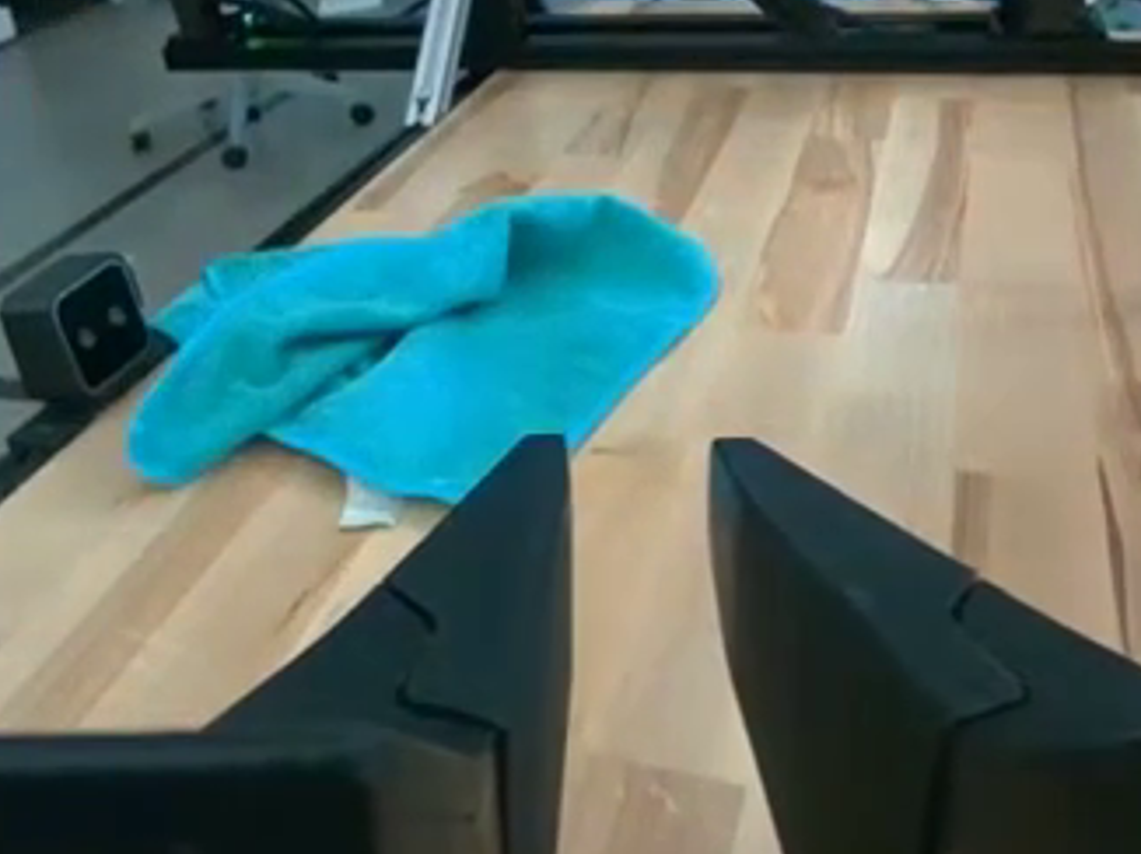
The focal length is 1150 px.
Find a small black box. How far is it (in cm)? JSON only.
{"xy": [71, 320], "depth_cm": 43.0}
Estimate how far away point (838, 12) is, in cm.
75.2
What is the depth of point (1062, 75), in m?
0.70
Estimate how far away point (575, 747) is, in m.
0.29
